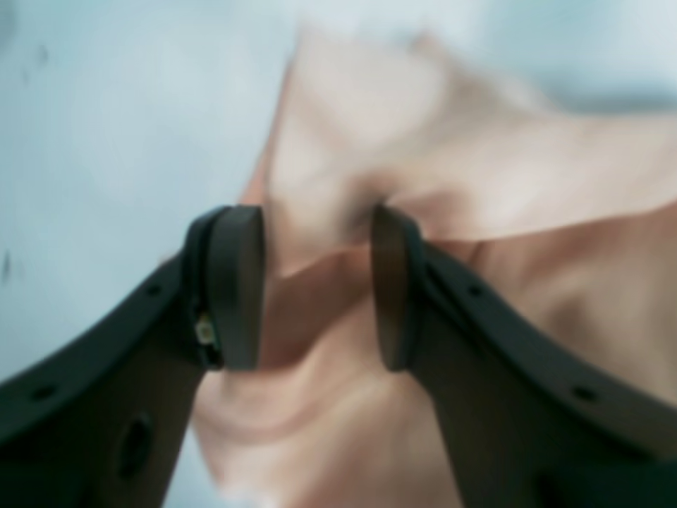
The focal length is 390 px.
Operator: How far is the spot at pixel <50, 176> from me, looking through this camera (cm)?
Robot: 22.1 cm
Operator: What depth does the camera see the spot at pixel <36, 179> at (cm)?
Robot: 22.3 cm
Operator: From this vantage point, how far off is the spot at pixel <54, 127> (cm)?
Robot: 22.4 cm
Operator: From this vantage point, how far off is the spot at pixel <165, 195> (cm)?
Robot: 20.7 cm
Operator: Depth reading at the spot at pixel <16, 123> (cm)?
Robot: 23.0 cm
